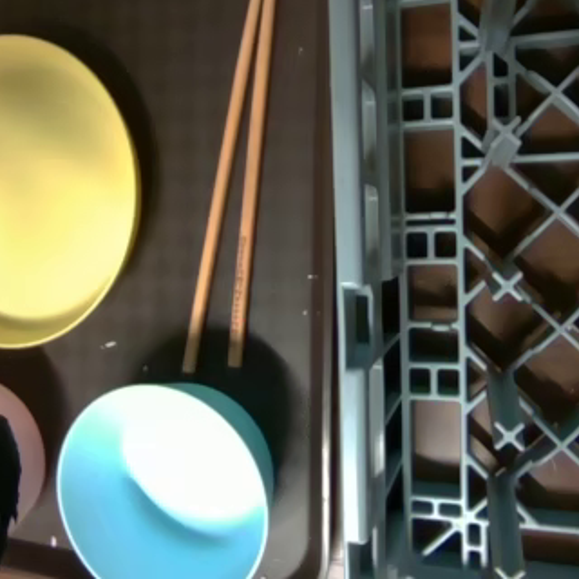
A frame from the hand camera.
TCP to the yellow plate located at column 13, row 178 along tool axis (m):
0.28
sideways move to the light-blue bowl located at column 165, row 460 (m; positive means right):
-0.08
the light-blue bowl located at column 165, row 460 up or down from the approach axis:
down
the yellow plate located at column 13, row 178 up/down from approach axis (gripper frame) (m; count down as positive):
0.04
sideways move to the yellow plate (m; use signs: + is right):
-0.18
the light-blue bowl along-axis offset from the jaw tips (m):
0.19
